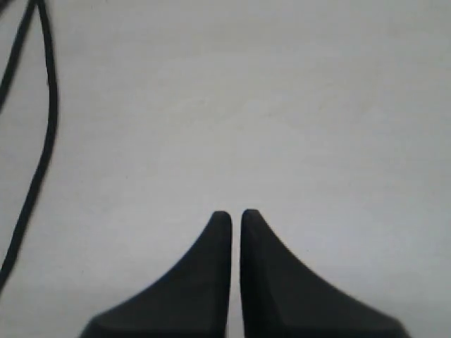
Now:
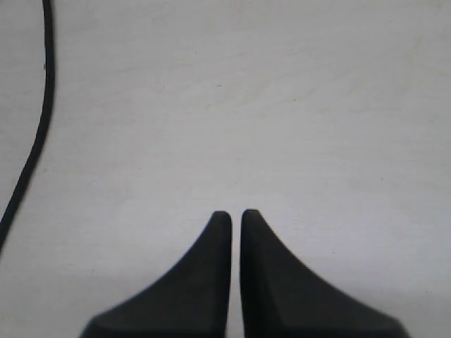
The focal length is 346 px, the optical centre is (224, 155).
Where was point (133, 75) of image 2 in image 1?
[131, 89]
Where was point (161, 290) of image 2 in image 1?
on the gripper
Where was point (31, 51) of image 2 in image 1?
[34, 67]
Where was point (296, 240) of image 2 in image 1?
hidden
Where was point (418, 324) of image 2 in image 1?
hidden
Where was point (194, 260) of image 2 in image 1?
on the gripper
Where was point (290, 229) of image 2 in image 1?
hidden
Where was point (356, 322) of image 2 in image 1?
on the gripper
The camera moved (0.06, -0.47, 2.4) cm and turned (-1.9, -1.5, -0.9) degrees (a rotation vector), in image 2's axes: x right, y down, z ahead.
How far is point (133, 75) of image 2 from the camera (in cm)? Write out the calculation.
In image 1: (131, 89)
Lens distortion: small
Without the rotation = (131, 89) rotated by (1.9, 1.5, 0.9) degrees = (141, 76)
Parallax in x = 141 - 133 = 8 px, too small to triangulate
Depth by eye: about 28.5 cm
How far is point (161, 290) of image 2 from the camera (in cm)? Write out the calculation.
In image 1: it moves with the camera, so can't triangulate
Depth by eye: about 6.8 cm
